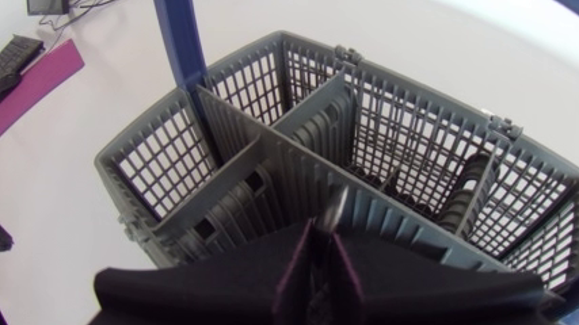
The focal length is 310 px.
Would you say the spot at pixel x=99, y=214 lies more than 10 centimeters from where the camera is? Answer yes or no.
Yes
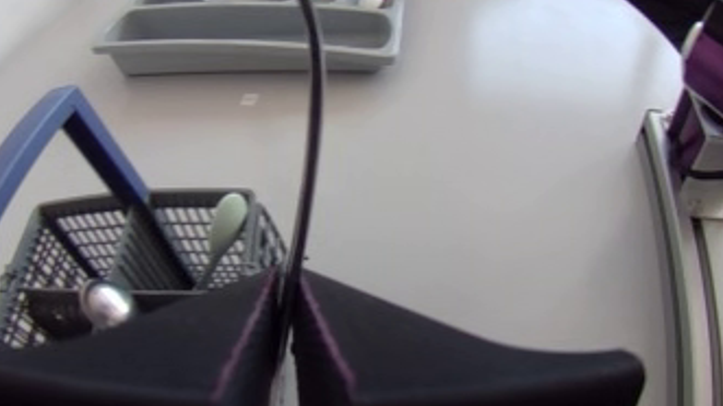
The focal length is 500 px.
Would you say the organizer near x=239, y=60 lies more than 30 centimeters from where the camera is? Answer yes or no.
Yes
